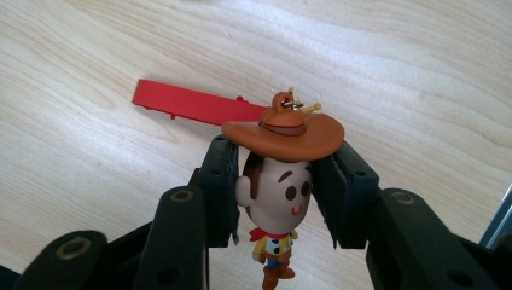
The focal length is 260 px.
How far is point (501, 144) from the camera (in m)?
0.185
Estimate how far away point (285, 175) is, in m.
0.088
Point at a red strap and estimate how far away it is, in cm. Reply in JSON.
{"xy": [207, 108], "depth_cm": 16.8}
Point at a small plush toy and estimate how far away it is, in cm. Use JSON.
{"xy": [294, 137], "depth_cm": 8.8}
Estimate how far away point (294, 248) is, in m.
0.186
